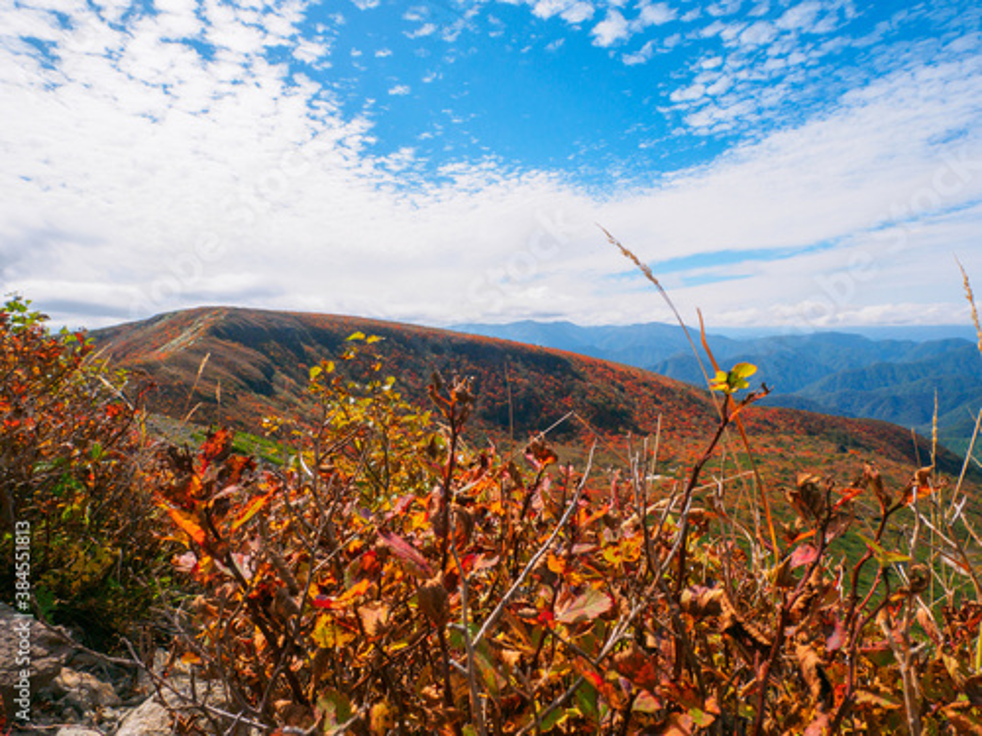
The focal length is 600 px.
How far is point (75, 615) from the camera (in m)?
1.179
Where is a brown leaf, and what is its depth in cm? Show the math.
Position in the image: (814, 676)
Endpoints: (802, 644), (827, 709)
Size in the image = √((827 - 802)² + (709 - 644)²) = 70 px
True size ≈ 5.3 cm
Depth = focal length × true size / size in the image = 600 × 5.3 / 70 = 45.4 cm
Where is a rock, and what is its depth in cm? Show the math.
Position in the image: (85, 689)
Endpoints: (55, 678), (118, 703)
Size in the image = √((118 - 55)² + (703 - 678)²) = 68 px
True size ≈ 11.3 cm
Depth = focal length × true size / size in the image = 600 × 11.3 / 68 = 99.7 cm
